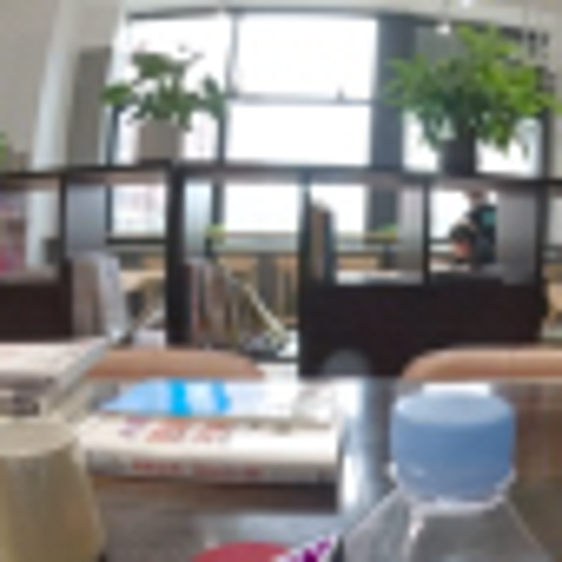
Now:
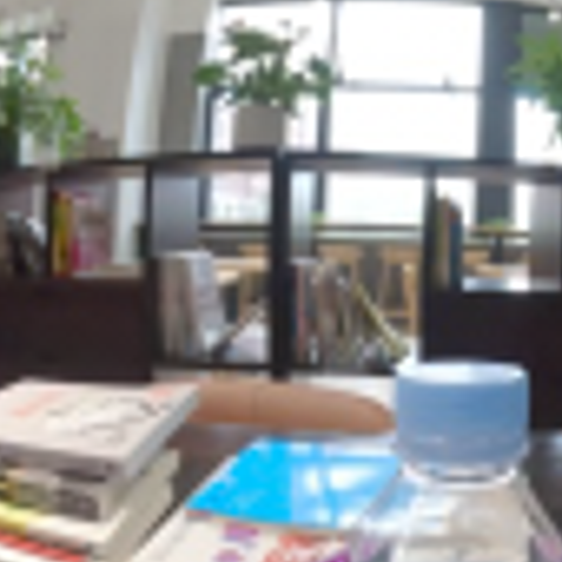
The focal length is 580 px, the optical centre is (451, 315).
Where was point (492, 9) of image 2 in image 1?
[386, 22]
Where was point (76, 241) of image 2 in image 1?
out of view
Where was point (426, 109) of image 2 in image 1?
[322, 120]
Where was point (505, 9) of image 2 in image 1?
[399, 22]
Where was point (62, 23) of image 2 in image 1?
out of view
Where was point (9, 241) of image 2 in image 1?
out of view
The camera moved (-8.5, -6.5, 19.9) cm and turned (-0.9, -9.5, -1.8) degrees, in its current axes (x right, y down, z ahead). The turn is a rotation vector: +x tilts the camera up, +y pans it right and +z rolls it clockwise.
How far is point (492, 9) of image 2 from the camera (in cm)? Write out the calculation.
Match in image 1: (386, 22)
Lens distortion: too large to triangulate
Estimated depth ≈ 584.2 cm
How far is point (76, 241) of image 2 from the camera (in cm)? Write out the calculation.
Match in image 1: out of view, so can't triangulate
Estimated depth ≈ 143.5 cm
